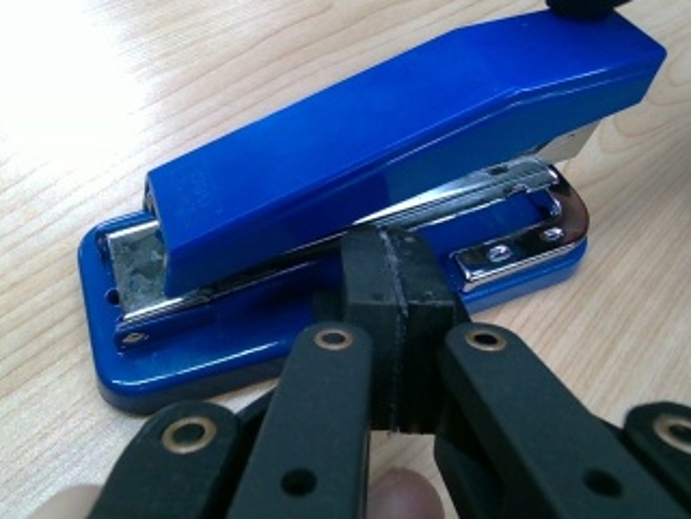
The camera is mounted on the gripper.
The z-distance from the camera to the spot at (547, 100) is 0.093 m.
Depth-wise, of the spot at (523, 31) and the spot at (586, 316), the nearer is the spot at (523, 31).
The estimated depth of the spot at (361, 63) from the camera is 0.186 m.
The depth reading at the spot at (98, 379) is 0.097 m.
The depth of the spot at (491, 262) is 0.117 m.
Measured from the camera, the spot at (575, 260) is 0.128 m away.
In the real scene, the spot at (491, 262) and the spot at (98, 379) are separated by 0.094 m, point to point.
